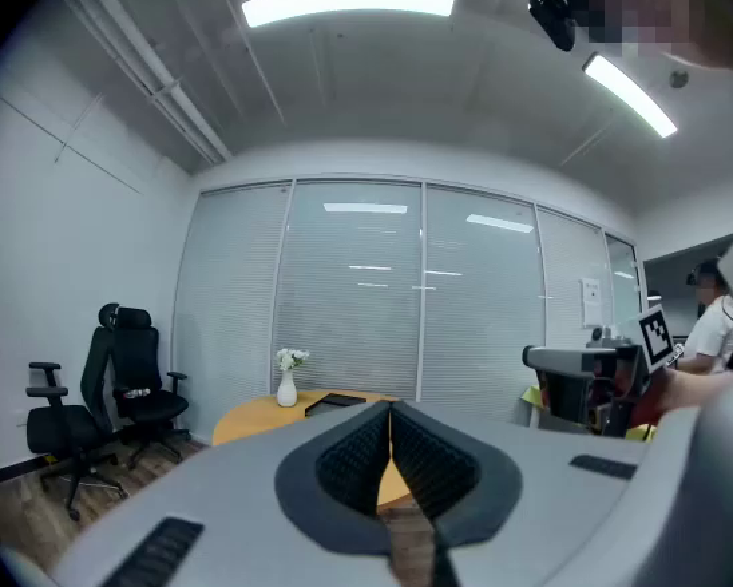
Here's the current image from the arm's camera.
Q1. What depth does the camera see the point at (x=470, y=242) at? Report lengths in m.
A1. About 1.456 m from the camera.

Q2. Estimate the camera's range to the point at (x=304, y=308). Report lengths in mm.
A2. Close to 1442 mm.

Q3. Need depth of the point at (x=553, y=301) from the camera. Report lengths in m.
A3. Approximately 1.339 m.

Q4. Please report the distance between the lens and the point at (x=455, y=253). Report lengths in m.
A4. Maybe 1.446 m.

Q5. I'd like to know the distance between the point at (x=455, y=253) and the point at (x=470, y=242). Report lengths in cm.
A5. roughly 16.7 cm

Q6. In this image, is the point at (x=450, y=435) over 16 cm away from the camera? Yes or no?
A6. No.

